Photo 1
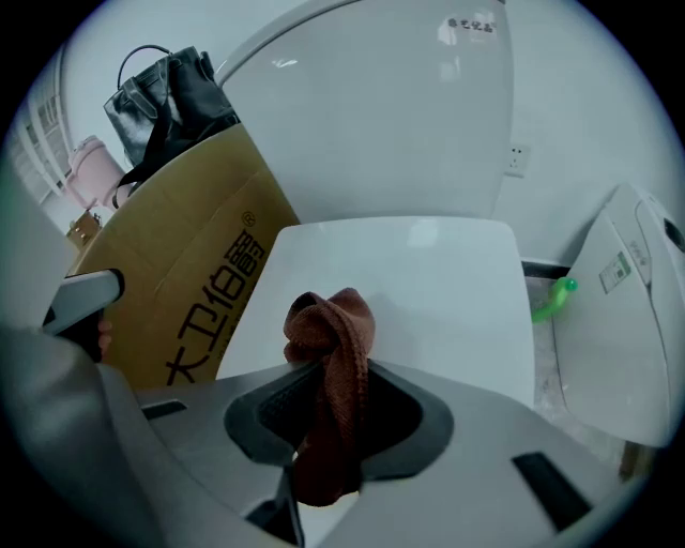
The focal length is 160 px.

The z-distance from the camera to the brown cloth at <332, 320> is 105 mm.
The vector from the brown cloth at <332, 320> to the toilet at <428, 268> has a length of 120 mm.
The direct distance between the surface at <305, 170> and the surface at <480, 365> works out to 317 mm.
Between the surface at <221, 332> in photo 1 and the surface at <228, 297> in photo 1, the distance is 74 mm.
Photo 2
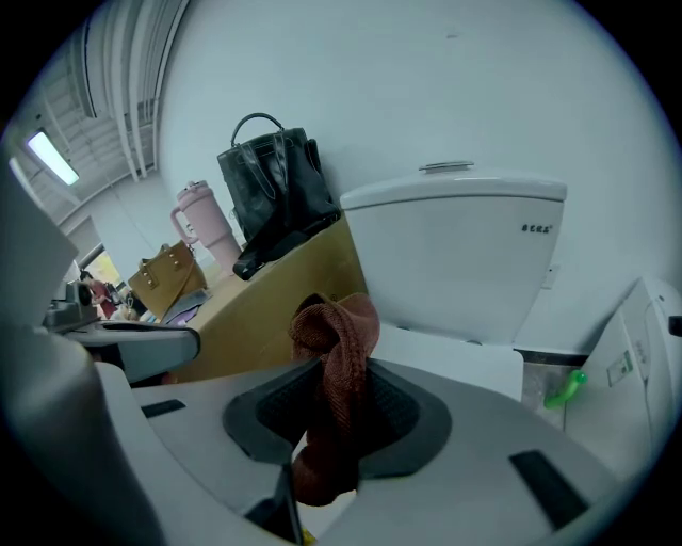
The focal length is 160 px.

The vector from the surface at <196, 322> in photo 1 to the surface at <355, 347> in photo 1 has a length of 309 mm.
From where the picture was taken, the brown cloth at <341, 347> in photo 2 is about 91 mm away.
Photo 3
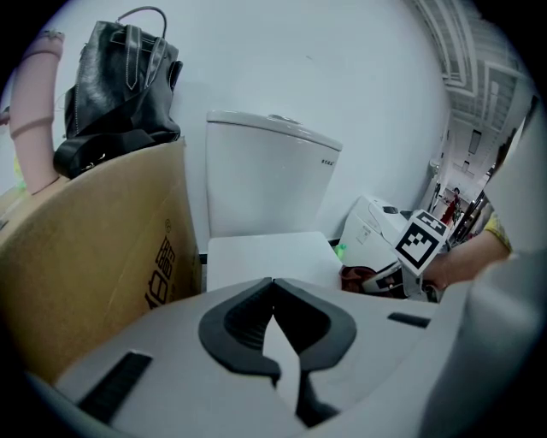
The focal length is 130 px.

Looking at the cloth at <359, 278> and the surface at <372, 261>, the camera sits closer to the cloth at <359, 278>.
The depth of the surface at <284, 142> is 265 mm.
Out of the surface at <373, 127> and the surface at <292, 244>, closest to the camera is the surface at <292, 244>.
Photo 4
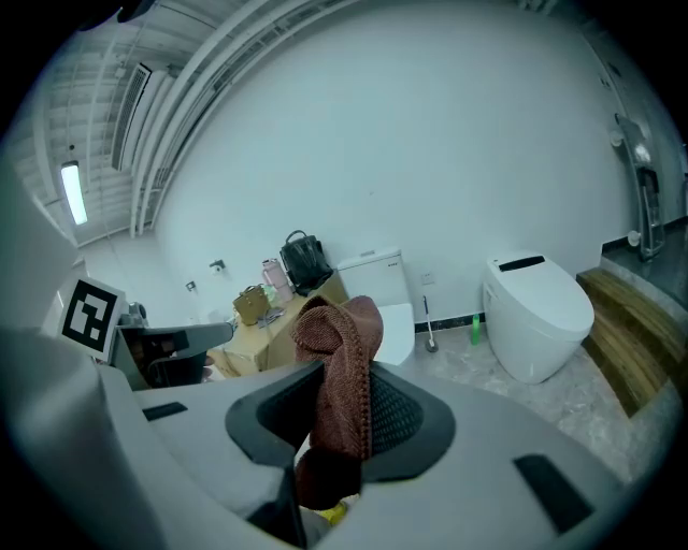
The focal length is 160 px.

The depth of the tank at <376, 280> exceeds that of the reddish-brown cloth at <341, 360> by 790 mm.
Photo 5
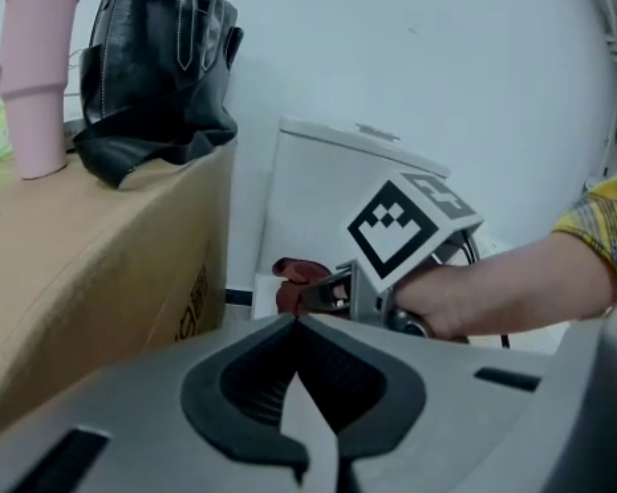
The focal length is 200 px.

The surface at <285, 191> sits 332 mm from the camera.
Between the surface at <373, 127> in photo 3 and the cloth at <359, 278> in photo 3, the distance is 798 mm.
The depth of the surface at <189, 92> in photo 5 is 197 mm.
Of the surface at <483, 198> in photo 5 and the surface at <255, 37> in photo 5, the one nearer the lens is the surface at <255, 37> in photo 5.
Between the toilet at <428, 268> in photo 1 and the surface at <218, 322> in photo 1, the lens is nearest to the toilet at <428, 268> in photo 1.
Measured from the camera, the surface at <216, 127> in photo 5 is 291 mm away.
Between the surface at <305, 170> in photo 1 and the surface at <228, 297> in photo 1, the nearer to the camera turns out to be the surface at <305, 170> in photo 1.
